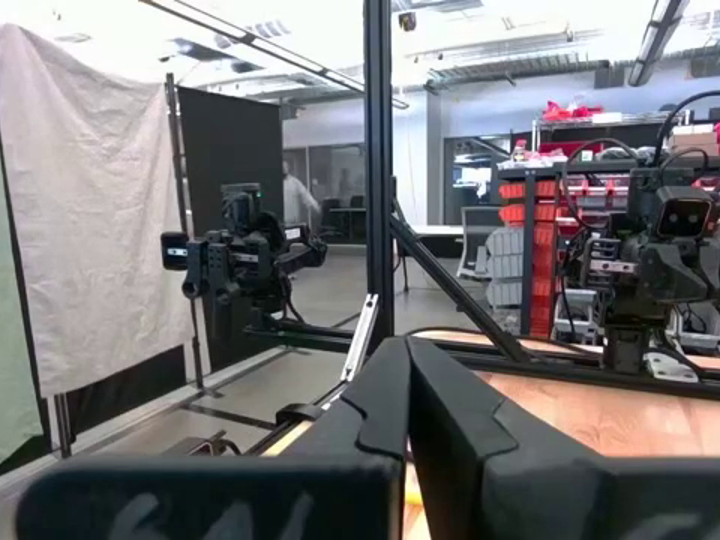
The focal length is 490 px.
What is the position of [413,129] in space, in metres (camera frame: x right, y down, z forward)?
(0.577, -1.523, 5.253)

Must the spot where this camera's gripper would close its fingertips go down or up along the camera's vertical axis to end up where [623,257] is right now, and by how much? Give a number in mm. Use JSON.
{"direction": "up", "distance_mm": 33}

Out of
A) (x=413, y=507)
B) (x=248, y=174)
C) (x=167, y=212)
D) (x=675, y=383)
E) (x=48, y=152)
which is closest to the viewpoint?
(x=413, y=507)

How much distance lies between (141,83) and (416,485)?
2647mm

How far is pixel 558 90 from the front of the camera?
5046mm

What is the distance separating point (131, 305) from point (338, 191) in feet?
10.310

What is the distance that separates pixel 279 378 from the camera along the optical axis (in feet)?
10.555

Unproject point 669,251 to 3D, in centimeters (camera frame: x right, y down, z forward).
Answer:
(31.5, -1.9, 48.9)

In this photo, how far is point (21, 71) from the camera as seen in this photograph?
189.1 centimetres

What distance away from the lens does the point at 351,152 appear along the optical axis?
520.6 centimetres

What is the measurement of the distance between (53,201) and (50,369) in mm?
722

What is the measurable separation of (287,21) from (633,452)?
4.635 meters

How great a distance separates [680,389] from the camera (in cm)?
64.4

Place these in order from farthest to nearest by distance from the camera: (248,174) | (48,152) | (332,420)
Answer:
(248,174), (48,152), (332,420)

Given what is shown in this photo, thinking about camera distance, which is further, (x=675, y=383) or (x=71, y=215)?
(x=71, y=215)

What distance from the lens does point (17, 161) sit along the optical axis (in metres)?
1.889

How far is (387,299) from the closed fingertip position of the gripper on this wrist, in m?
0.714

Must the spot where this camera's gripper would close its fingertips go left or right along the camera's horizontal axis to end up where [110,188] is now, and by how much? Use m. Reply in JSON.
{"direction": "left", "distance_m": 1.212}

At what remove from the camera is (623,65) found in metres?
4.853

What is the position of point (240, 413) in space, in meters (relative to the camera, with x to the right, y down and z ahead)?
(-0.677, 0.812, 2.721)

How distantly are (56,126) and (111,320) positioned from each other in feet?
2.995

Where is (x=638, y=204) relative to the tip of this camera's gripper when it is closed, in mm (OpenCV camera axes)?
(319, -96, 460)

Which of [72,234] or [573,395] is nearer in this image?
[573,395]

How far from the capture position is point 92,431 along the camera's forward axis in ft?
7.804

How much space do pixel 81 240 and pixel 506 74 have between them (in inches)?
174.89

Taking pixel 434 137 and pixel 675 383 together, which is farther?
pixel 434 137

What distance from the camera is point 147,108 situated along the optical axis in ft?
8.280
